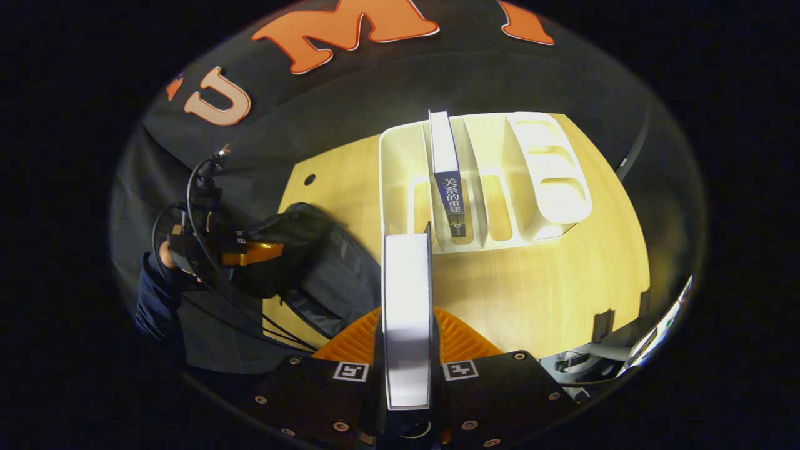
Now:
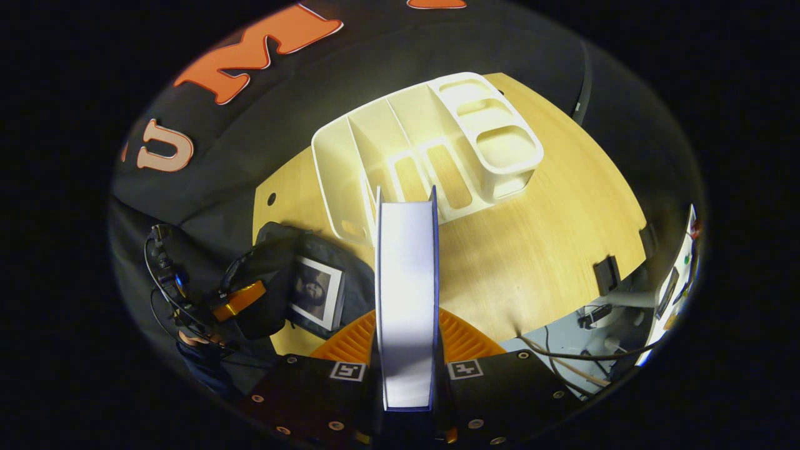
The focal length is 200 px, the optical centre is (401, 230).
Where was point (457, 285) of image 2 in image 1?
[477, 309]
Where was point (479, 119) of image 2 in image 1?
[543, 163]
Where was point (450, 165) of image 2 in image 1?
[500, 198]
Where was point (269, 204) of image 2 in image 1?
[305, 183]
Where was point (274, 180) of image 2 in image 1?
[316, 162]
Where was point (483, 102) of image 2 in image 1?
[551, 147]
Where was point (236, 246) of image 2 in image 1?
[257, 214]
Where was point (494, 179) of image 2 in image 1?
[541, 223]
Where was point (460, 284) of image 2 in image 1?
[480, 307]
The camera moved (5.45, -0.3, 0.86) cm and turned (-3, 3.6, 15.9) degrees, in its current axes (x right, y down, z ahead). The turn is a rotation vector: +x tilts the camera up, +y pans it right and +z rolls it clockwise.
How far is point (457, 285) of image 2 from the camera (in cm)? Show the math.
Match in image 1: (477, 309)
Lens distortion: too large to triangulate
Depth by eye ≈ 33.8 cm
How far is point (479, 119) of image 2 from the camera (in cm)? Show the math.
Match in image 1: (543, 163)
Lens distortion: too large to triangulate
Depth by eye ≈ 24.3 cm
